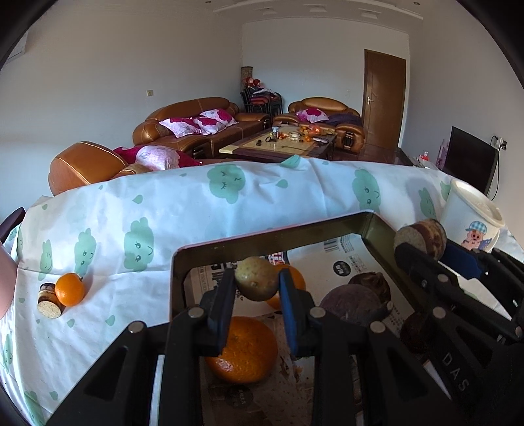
which way does the small brown round fruit at (257, 277) move in the image to get to the orange at (248, 358), up or down?
A: up
B: down

B

To reach where the white cloth at (124, 226) sits, must the orange at (248, 358) move closer to the camera or farther from the camera?
A: farther
B: closer

A

So the gripper opens to 4 cm. Is the small brown round fruit at (257, 277) narrow enough for it?
A: No
B: Yes

B

